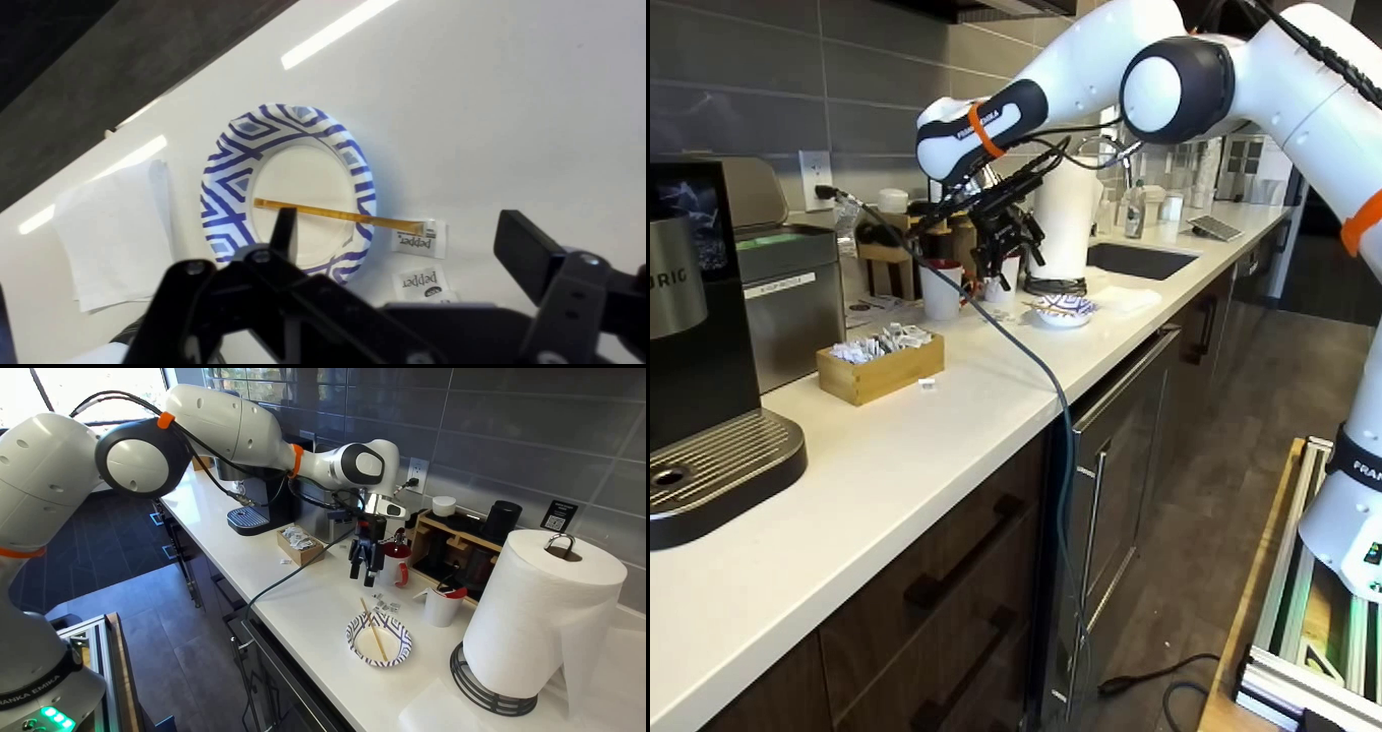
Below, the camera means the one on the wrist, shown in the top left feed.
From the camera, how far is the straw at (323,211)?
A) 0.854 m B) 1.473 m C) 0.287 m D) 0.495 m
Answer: C) 0.287 m
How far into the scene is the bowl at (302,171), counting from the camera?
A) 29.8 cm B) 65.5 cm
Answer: A) 29.8 cm
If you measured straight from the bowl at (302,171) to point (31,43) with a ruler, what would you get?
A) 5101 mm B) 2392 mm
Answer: B) 2392 mm
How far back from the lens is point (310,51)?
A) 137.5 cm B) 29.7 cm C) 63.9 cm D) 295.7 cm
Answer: B) 29.7 cm
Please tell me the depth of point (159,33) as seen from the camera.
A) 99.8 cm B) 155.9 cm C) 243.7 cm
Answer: B) 155.9 cm
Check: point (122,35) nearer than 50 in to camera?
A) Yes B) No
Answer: B) No
